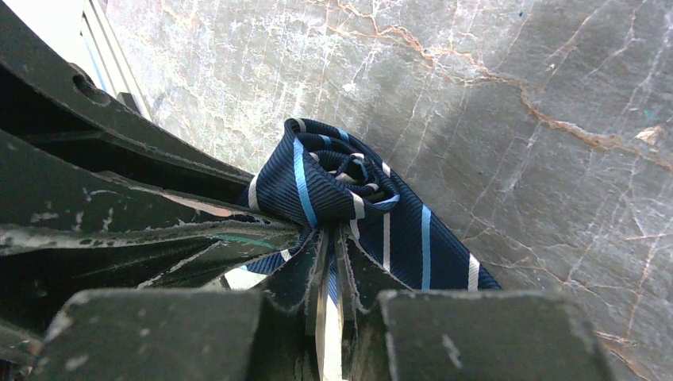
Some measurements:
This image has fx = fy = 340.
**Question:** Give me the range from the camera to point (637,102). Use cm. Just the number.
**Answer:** 8.9

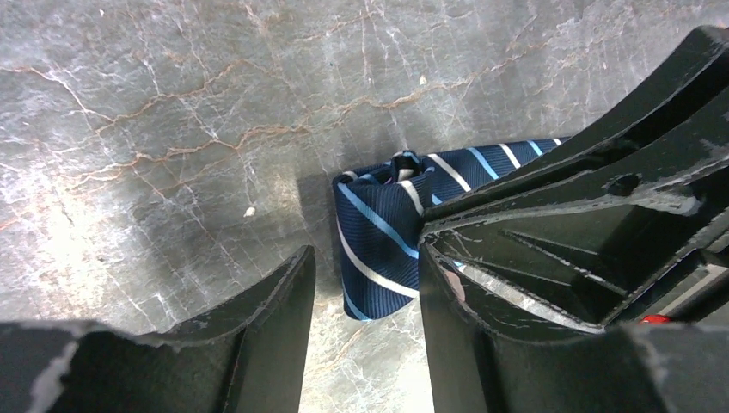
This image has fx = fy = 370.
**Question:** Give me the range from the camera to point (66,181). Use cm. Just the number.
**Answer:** 11.9

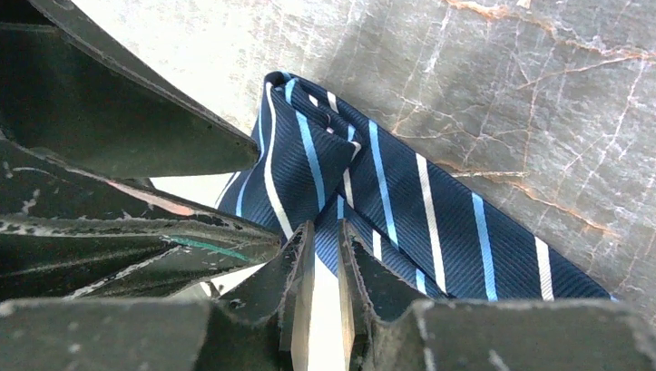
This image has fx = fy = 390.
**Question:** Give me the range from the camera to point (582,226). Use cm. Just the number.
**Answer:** 12.1

